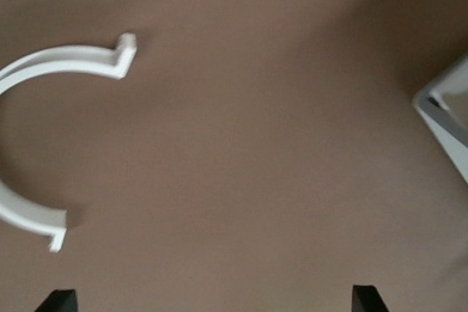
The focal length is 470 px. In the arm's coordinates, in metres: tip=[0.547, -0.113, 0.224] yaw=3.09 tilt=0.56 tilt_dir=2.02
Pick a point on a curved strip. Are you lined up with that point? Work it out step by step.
Curved strip: at (25, 214)
Spot straight below the gripper: (142, 44)
Error right in the image ~ -0.114 m
Error up in the image ~ -0.124 m
Image right, in the arm's axes = (cos(yaw), sin(yaw)) = (cos(3.09), sin(3.09)) = (-0.999, 0.052)
Image up, in the arm's axes = (-sin(yaw), cos(yaw)) = (-0.052, -0.999)
Move = error right * image right + error up * image up = -0.114 * (-0.999, 0.052) + (-0.124) * (-0.052, -0.999) = (0.120, 0.118) m
Target = tip + move = (0.547, -0.113) + (0.120, 0.118) = (0.667, 0.005) m
Distance to move = sqrt(0.120**2 + 0.118**2) = 0.168 m
Lined up (within 0.02 m)? 0.168 >= 0.02, so no
